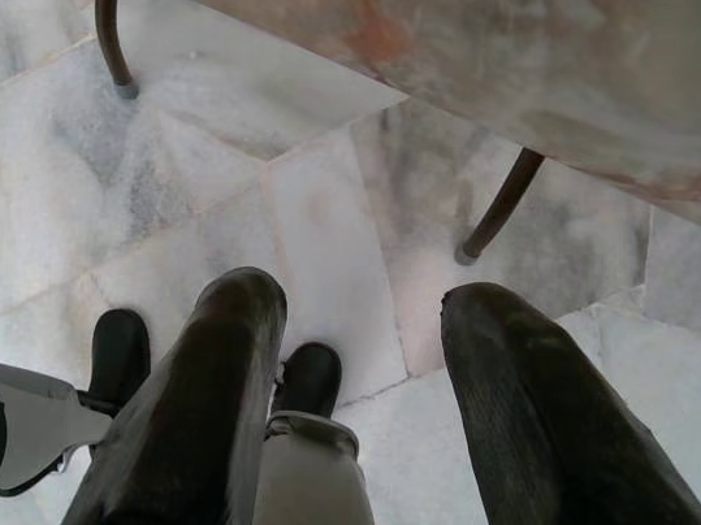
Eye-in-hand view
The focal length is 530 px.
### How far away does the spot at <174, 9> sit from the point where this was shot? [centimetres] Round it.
67 cm

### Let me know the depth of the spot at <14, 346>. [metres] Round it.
0.66 m

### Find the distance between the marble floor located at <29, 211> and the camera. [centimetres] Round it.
67 cm

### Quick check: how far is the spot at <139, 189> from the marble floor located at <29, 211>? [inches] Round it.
6 in

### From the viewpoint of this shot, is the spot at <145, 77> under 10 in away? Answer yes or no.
no

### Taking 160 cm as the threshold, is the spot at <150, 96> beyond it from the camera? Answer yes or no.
no

